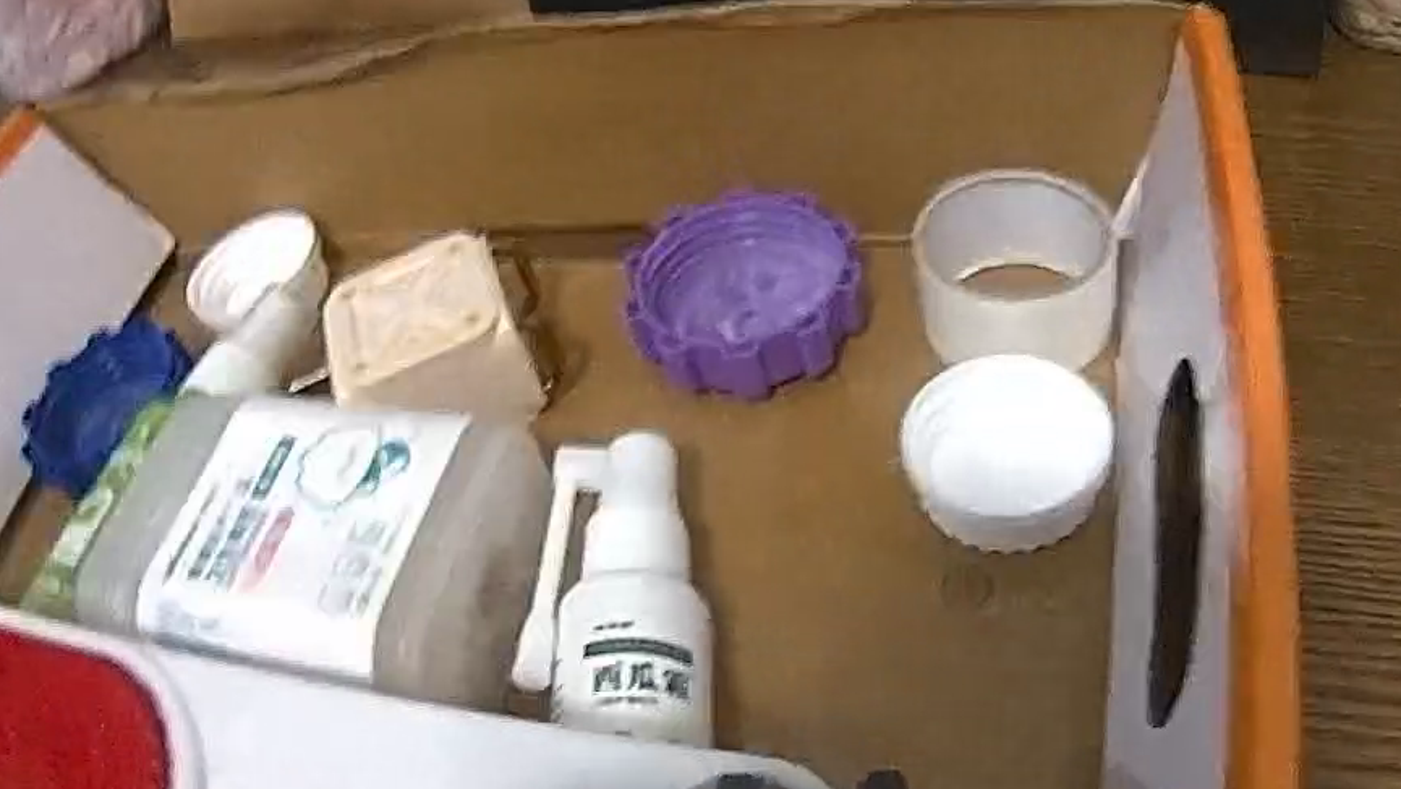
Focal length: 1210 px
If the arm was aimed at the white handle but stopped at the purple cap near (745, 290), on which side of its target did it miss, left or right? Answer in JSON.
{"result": "right"}
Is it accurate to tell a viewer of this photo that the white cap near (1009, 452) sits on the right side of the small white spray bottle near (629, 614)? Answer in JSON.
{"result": "yes"}
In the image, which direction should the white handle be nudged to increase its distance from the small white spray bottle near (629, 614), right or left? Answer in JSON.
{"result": "left"}
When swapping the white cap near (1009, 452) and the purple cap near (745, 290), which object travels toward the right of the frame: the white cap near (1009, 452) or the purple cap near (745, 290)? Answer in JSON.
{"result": "the purple cap"}
